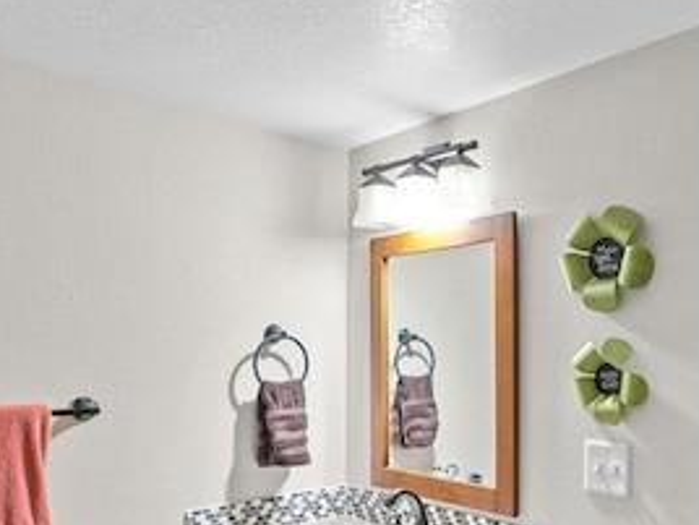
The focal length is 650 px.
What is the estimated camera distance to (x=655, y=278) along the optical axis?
1.35 meters

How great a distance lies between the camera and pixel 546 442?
1.53 m

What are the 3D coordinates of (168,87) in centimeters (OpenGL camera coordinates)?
(-42, 42, -197)

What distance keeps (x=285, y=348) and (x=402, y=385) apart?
0.39 metres

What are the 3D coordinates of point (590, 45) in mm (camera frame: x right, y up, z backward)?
(556, 479, -1495)

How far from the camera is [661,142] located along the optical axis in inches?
54.6

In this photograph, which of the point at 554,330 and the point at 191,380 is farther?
the point at 191,380

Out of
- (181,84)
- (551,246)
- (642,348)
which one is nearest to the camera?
(642,348)

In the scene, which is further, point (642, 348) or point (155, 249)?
point (155, 249)

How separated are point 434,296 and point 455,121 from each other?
50 cm

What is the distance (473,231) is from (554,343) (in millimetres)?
405

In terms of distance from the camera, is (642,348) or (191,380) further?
(191,380)

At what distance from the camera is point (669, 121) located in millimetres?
1377

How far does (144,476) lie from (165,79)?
1.03 meters

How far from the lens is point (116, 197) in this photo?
1.96 m

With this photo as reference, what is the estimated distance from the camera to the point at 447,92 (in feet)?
5.99

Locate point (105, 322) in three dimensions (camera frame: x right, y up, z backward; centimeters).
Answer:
(-59, -18, -190)

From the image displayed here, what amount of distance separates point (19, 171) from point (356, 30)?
0.88 meters

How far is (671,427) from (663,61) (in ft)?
2.62

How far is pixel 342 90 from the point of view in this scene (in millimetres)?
1871

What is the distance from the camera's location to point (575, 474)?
1447mm

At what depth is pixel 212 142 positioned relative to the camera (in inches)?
83.7

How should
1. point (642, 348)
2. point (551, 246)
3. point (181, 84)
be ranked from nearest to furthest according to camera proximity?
point (642, 348), point (551, 246), point (181, 84)
